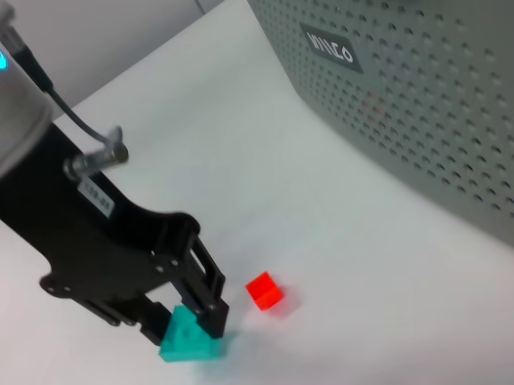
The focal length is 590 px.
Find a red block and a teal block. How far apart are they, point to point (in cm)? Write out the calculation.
Red block: pixel (265, 292), depth ≈ 33.0 cm
Teal block: pixel (187, 341), depth ≈ 31.5 cm
Difference across the image ≈ 4.7 cm
Depth difference = 33.0 - 31.5 = 1.5 cm
Distance = √(difference across the image² + depth difference²) = √(4.7² + 1.5²) = 4.9 cm
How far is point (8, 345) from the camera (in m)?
0.424
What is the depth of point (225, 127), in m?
0.504
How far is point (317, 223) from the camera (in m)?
0.367
